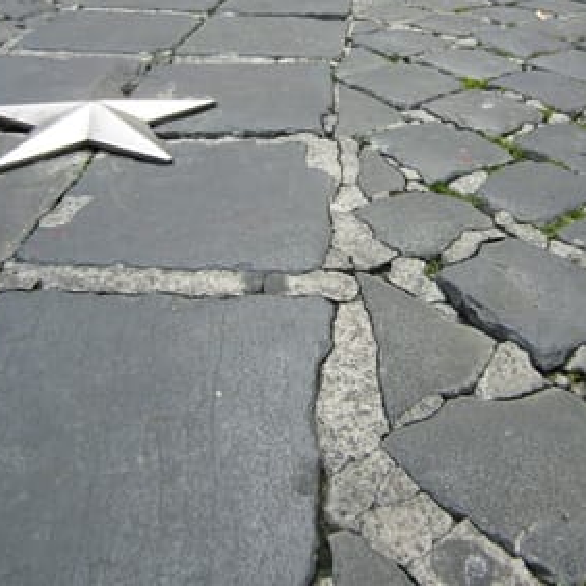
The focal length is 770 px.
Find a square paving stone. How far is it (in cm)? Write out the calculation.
Location: (196, 212)
Edges: (38, 229), (329, 200)
Size in pixels = √((329 − 38)² + (229 − 200)²) = 292 px
Real size ≈ 18.1 cm
Depth = focal length × real size / size in pixels = 770 × 18.1 / 292 = 47.7 cm
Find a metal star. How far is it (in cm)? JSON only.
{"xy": [90, 127], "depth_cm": 54.7}
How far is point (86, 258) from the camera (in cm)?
43.4
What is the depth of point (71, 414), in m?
0.346
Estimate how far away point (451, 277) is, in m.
0.433
